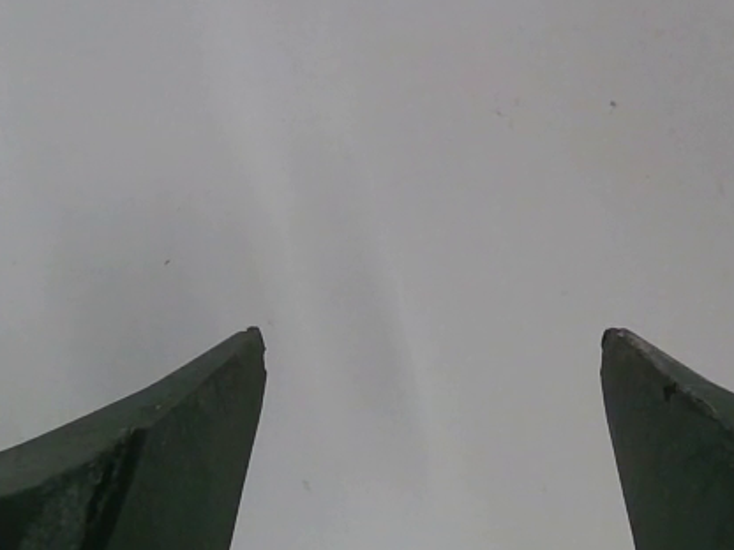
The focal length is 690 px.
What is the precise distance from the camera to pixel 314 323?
1.130 feet

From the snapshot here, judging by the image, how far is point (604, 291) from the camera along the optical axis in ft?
1.200

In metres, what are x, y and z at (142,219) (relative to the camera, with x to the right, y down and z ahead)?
(-0.107, -0.027, 0.342)

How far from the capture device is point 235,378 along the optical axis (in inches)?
5.20

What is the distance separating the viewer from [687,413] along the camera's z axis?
0.094m

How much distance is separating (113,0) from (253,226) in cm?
13.5

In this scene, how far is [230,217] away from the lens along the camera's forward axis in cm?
34.7

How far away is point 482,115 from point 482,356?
132 millimetres

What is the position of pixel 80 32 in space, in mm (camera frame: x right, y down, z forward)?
(-141, -120, 353)

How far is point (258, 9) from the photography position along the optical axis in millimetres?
366

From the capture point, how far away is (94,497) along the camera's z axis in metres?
0.080

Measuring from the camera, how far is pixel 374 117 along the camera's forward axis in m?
0.365

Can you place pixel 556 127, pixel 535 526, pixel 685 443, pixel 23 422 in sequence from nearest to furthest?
pixel 685 443 < pixel 23 422 < pixel 535 526 < pixel 556 127

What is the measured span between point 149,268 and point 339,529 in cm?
15.3

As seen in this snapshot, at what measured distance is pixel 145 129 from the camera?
1.144 ft

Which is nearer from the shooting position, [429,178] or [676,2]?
[429,178]

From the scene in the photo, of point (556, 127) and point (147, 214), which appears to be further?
point (556, 127)

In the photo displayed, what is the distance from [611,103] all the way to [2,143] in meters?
0.317

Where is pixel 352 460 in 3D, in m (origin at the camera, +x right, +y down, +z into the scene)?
(-0.007, 0.089, 0.336)

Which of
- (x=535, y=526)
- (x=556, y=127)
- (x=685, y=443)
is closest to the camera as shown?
(x=685, y=443)

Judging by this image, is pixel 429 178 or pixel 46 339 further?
pixel 429 178

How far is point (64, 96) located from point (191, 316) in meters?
0.124

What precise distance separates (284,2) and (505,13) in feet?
0.405
